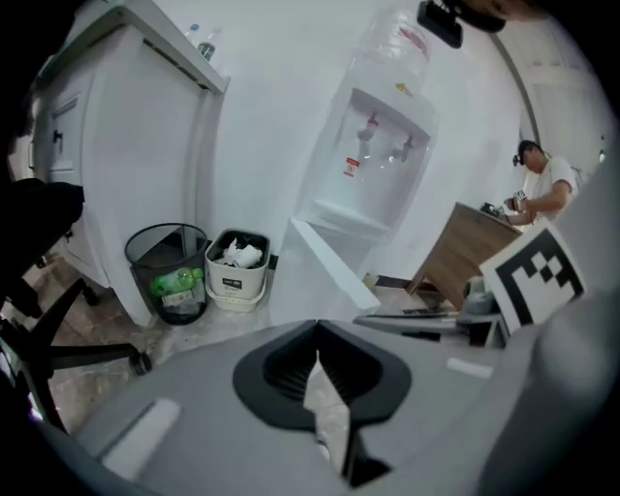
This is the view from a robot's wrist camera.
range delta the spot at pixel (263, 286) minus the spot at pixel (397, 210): 111 mm
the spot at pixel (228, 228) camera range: 605 mm
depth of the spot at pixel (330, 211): 335 mm
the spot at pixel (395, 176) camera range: 340 mm
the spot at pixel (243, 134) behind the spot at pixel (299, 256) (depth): 144 mm
